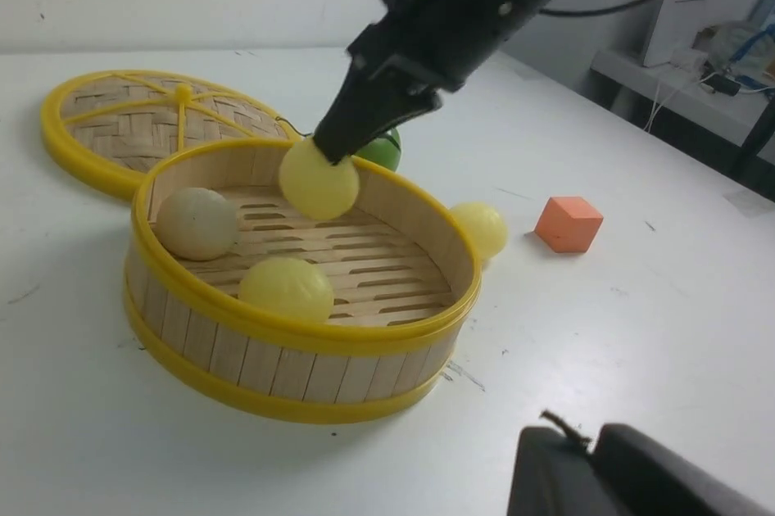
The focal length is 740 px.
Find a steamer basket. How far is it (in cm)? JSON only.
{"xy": [344, 370], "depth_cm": 38.7}
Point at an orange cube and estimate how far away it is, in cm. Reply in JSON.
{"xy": [570, 219], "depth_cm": 60.6}
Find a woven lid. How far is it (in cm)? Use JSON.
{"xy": [137, 115], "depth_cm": 57.9}
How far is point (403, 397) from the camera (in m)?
0.419
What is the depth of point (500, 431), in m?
0.434
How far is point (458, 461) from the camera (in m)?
0.408
